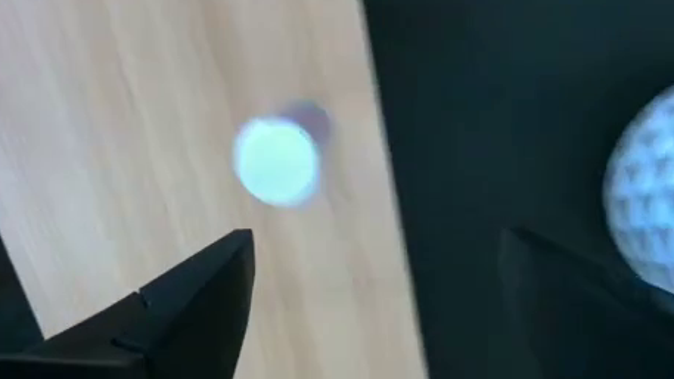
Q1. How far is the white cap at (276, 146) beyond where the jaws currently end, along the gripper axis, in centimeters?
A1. approx. 5.2 centimeters

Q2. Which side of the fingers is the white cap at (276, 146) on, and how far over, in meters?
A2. 0.032 meters to the left

